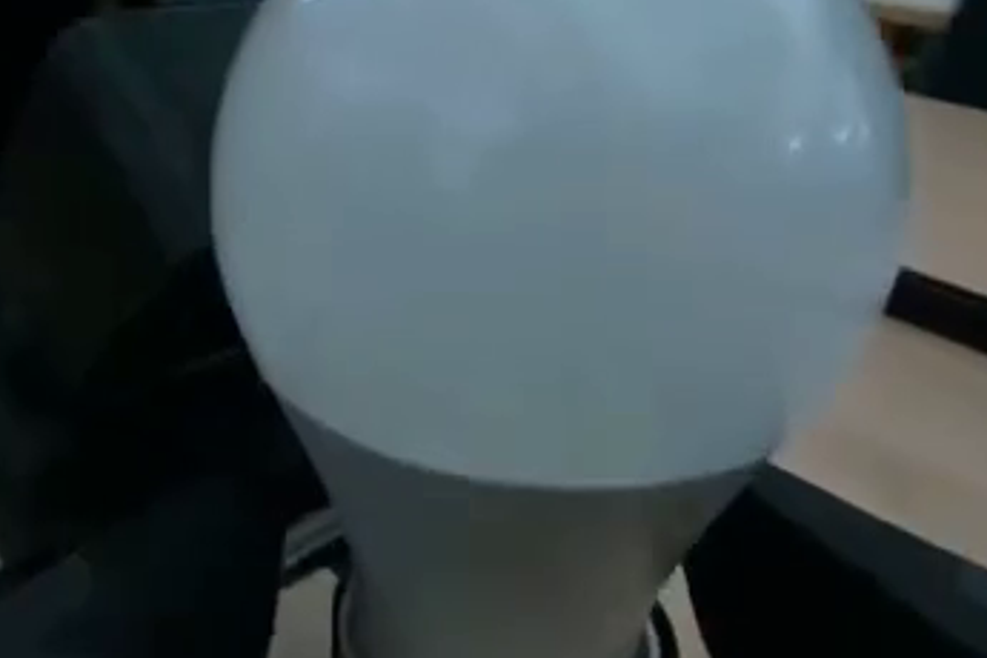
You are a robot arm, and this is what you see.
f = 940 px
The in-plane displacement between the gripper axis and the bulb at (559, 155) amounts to 0.1 cm right and 4.4 cm up.
